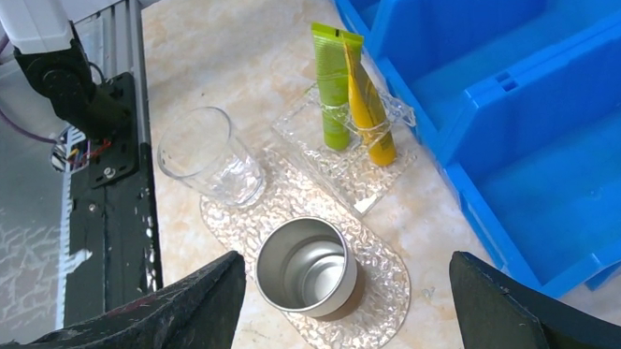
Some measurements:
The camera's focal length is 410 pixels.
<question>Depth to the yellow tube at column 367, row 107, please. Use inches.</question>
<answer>13.6 in</answer>
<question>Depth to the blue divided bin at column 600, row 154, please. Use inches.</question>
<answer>14.8 in</answer>
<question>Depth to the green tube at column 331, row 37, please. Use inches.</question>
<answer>13.1 in</answer>
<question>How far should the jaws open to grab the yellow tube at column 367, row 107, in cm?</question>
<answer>2.9 cm</answer>
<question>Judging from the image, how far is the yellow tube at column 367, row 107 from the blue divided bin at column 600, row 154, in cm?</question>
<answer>22.6 cm</answer>
